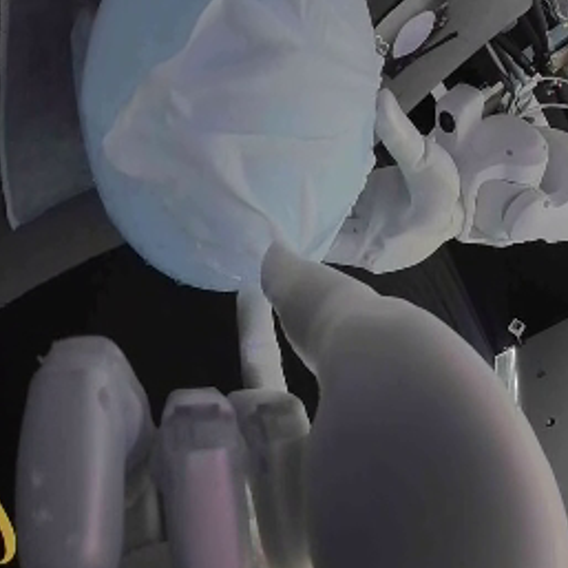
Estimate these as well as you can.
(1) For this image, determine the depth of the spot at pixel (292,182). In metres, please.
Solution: roughly 0.129 metres
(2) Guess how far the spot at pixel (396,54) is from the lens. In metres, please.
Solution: roughly 0.396 metres
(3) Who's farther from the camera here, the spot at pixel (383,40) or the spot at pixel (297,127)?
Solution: the spot at pixel (383,40)
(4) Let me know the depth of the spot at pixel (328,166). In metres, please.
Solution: roughly 0.134 metres
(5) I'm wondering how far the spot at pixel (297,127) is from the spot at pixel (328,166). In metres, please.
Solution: roughly 0.024 metres
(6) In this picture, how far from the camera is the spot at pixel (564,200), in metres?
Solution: roughly 0.216 metres
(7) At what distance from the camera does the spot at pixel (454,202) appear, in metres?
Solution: roughly 0.235 metres
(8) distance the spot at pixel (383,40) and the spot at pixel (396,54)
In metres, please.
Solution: roughly 0.056 metres
